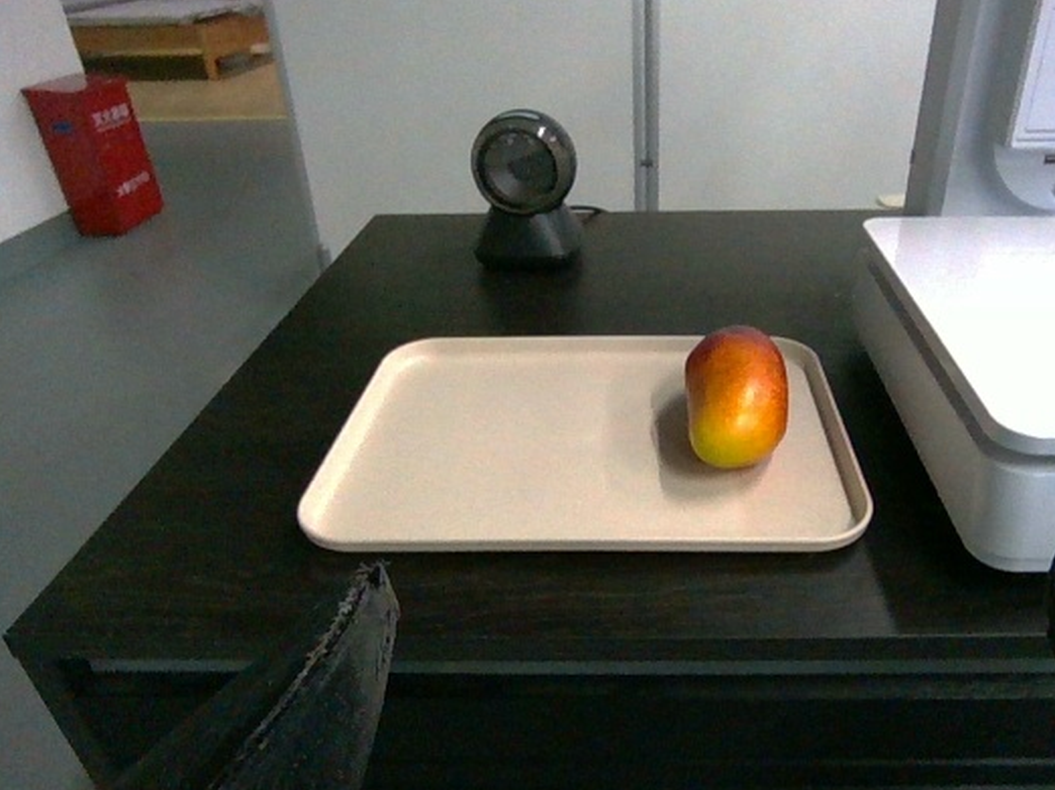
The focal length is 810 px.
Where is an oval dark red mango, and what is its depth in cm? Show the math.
Position in the image: (738, 397)
Endpoints: (687, 401), (788, 394)
Size in pixels = sqrt((788 - 687)**2 + (401 - 394)**2) = 101 px
True size ~ 5.7 cm
Depth = focal length * true size / size in pixels = 810 * 5.7 / 101 = 45.7 cm
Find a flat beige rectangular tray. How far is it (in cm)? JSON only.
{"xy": [504, 465], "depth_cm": 47.5}
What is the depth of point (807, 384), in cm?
54.4
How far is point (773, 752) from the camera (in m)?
0.379
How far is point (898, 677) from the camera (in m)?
0.365
